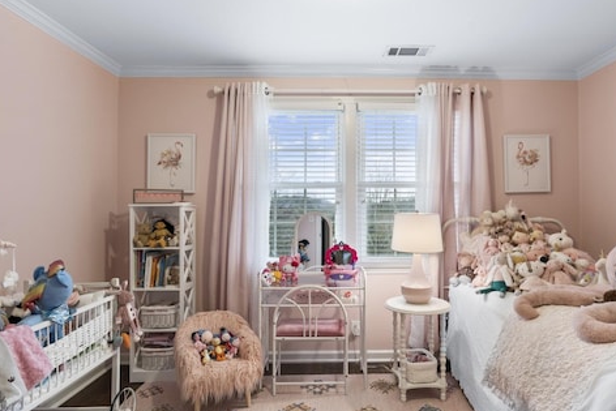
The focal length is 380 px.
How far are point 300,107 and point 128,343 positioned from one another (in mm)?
2137

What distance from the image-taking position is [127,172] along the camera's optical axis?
11.1ft

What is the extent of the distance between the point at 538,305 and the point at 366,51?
6.95 feet

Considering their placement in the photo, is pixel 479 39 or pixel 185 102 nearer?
pixel 479 39

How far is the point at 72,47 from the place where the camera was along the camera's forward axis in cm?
286

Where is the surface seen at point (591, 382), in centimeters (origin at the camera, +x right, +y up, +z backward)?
(100, -62, -123)

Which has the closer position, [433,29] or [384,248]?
[433,29]

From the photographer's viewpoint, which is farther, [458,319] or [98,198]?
[98,198]

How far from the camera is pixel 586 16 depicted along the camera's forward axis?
2.26m

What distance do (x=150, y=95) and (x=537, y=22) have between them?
2965 millimetres

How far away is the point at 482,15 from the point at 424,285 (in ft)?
5.75

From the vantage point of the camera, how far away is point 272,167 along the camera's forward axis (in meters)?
3.32

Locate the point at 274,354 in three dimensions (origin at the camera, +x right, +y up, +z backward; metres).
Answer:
(-0.22, -1.01, -2.59)

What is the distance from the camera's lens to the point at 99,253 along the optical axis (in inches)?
126

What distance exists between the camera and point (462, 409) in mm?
2319

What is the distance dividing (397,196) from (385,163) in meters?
0.30

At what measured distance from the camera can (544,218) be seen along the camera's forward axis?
118 inches

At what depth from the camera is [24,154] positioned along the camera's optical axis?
2450 mm

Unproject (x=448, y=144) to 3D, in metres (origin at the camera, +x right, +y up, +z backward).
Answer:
(1.16, 0.50, -3.07)

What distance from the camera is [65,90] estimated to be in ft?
9.22

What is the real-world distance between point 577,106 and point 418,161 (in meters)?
1.50
